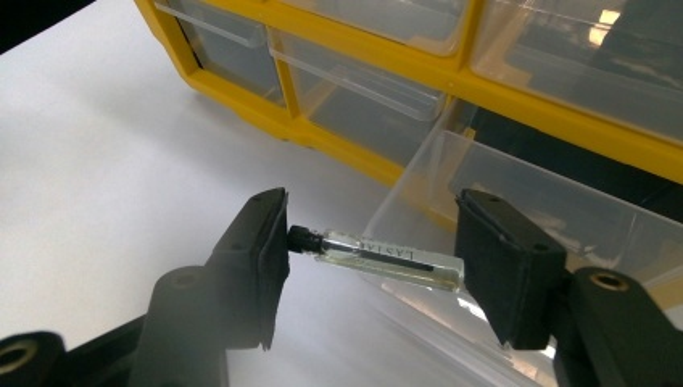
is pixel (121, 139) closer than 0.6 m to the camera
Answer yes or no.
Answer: Yes.
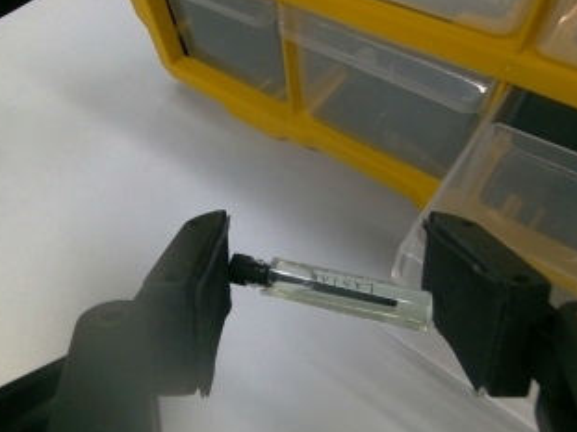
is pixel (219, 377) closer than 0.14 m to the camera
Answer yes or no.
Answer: No.
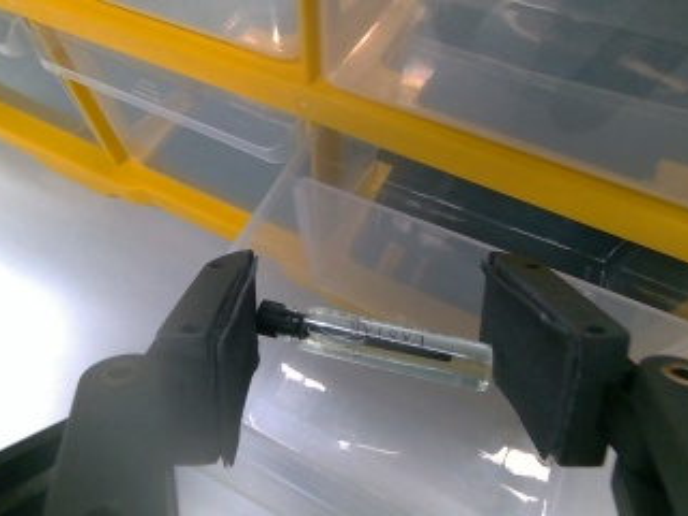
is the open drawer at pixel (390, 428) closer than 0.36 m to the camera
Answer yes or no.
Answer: Yes.
